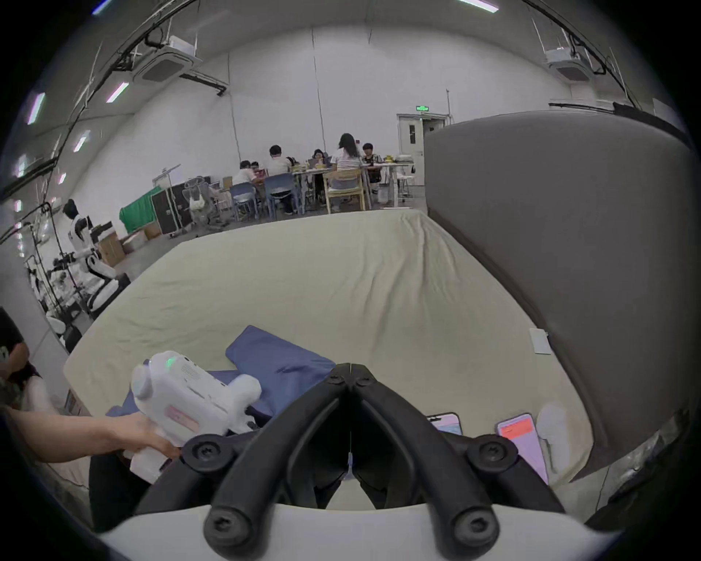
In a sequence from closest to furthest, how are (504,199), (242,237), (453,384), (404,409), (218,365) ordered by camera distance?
(404,409)
(453,384)
(218,365)
(504,199)
(242,237)

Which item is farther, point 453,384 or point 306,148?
point 306,148

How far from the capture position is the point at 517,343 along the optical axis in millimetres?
355

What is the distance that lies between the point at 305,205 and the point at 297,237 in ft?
10.78

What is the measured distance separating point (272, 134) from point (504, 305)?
20.953ft

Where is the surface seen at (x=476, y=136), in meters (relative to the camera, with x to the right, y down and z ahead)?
(0.423, -0.485, 0.502)

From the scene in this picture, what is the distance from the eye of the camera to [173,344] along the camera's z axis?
17.60 inches

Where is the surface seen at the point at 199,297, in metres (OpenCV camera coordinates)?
(-0.559, 0.062, 0.642)

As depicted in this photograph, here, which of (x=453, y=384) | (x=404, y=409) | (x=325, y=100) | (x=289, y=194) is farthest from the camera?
(x=325, y=100)

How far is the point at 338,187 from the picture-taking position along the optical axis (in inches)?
109.55

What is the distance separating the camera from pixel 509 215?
44.9cm

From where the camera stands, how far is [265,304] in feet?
1.89

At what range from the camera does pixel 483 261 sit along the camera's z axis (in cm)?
63.2

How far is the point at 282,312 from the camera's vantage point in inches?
21.39

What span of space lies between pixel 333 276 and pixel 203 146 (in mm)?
7235

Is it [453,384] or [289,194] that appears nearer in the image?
[453,384]

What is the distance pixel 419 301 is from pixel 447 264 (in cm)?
22.8

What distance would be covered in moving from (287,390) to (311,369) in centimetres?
6.2

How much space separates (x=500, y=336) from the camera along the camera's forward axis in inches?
15.14

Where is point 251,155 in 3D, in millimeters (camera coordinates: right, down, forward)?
(-2862, -3635, 4875)

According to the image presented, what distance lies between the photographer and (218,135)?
14.398 feet

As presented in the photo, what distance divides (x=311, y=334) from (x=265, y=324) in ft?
0.45

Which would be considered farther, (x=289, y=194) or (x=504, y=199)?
(x=289, y=194)
